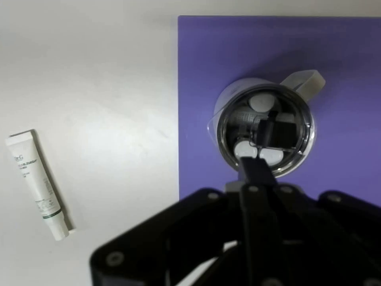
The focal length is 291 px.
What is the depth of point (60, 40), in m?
0.33
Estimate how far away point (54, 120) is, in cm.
35.2
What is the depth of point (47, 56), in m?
0.33
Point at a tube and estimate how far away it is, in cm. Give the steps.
Pixel: (37, 180)
Endpoints: (17, 133), (58, 240)
Apparent size = √((58 - 17)² + (240 - 133)²) = 115 px
Real size ≈ 14.3 cm
Depth = focal length × real size / apparent size = 291 × 14.3 / 115 = 36.2 cm
